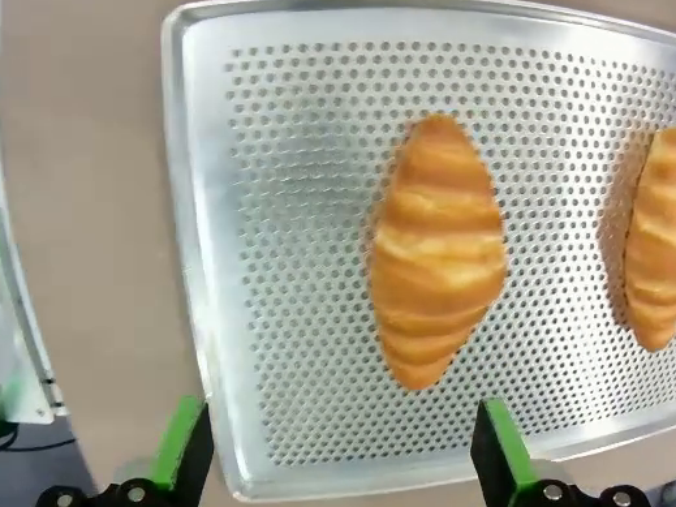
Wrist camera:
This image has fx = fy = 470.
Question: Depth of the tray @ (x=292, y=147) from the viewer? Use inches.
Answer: Measured from the camera, the tray @ (x=292, y=147) is 9.2 inches away.

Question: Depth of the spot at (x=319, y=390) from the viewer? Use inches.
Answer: Measured from the camera, the spot at (x=319, y=390) is 11.1 inches away.

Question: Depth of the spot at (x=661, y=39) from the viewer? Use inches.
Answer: Measured from the camera, the spot at (x=661, y=39) is 8.6 inches away.

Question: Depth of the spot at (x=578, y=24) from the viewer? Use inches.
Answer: Measured from the camera, the spot at (x=578, y=24) is 8.6 inches away.

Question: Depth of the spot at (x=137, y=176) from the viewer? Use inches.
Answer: Measured from the camera, the spot at (x=137, y=176) is 9.2 inches away.

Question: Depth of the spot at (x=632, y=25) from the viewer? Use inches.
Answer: Measured from the camera, the spot at (x=632, y=25) is 8.3 inches away.

